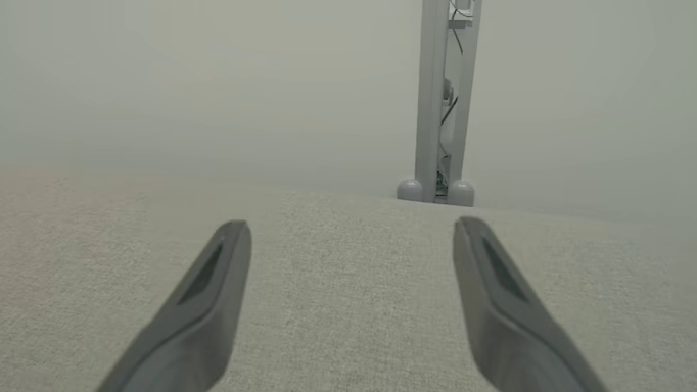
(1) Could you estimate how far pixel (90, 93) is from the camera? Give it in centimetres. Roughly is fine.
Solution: The depth is 80 cm.
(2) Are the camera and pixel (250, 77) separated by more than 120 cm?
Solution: no
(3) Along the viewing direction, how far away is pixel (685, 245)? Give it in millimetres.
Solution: Its depth is about 409 mm.
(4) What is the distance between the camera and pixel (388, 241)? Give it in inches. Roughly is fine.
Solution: I'd say 16 in.
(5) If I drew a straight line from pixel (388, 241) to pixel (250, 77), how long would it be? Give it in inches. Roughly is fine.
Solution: They're about 17 in apart.
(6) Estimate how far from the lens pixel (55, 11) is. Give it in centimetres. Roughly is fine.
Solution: The depth is 75 cm.
